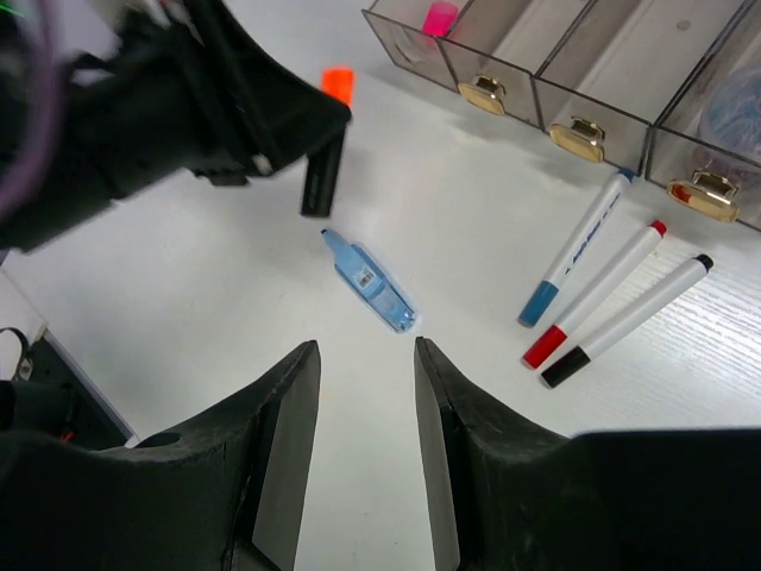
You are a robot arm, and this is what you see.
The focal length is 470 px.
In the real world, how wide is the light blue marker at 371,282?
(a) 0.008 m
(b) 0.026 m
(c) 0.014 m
b
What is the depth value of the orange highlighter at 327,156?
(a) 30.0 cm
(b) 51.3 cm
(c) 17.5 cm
a
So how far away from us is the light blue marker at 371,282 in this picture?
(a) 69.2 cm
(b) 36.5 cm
b
